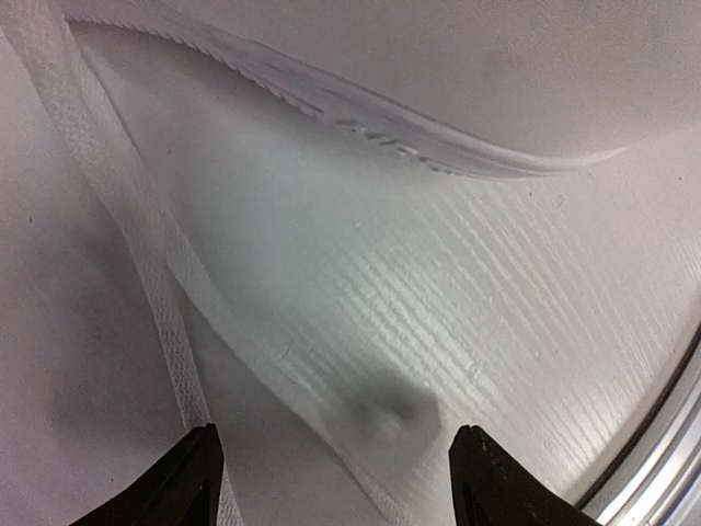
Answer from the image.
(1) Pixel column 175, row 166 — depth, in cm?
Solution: approx. 9.4 cm
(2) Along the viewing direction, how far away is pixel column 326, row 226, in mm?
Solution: approx. 99 mm
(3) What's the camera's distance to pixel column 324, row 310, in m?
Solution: approx. 0.099 m
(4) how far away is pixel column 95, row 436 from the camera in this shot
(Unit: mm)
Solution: approx. 91 mm
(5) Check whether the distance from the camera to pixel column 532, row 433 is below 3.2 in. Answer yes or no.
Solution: no
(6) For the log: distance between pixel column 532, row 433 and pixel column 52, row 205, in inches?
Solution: approx. 6.8 in
